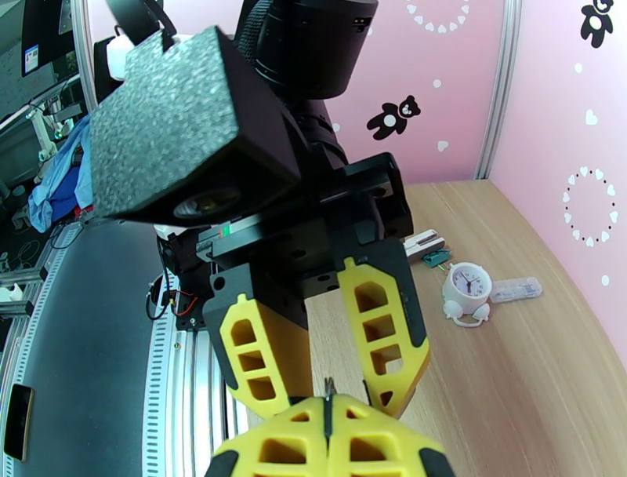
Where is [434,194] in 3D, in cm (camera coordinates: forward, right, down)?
(79.5, 27.4, -13.0)

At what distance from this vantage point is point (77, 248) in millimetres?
641

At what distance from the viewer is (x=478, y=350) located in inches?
18.73

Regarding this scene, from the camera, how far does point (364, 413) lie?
0.078 metres

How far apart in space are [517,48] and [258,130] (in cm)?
93.7

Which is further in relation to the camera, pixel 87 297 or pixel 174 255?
pixel 87 297

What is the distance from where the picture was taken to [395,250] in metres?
0.119

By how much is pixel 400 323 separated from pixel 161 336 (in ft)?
1.639

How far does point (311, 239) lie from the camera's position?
0.456 ft

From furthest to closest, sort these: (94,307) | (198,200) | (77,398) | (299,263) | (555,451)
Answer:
1. (94,307)
2. (77,398)
3. (555,451)
4. (299,263)
5. (198,200)

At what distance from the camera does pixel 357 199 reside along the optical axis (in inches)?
5.15

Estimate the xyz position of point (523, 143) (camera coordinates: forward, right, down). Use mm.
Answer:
(719, 525, -272)

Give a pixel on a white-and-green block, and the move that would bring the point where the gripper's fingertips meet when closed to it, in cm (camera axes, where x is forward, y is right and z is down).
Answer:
(426, 249), offset (52.7, 19.2, -4.3)

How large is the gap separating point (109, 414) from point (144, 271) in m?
0.312

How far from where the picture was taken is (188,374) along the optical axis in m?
0.445

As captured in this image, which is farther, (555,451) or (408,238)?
(408,238)

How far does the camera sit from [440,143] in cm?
84.5

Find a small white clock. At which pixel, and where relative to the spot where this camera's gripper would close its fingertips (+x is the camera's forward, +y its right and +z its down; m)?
[468, 289], offset (0.447, 0.247, 0.025)

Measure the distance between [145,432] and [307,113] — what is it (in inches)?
18.49
